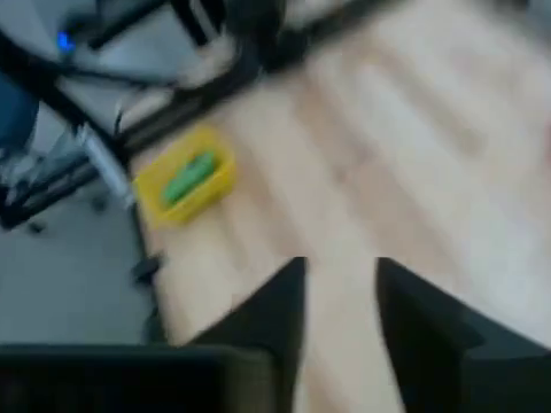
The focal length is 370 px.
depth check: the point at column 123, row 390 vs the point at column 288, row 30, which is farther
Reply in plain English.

Of the pair the point at column 123, row 390 and the point at column 288, row 30, the one farther out is the point at column 288, row 30.

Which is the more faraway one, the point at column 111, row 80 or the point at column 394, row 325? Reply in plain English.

Of the point at column 111, row 80 and the point at column 394, row 325, the one farther from the camera is the point at column 111, row 80.

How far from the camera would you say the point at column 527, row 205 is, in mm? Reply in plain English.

From the lens, the point at column 527, row 205 is about 442 mm away.

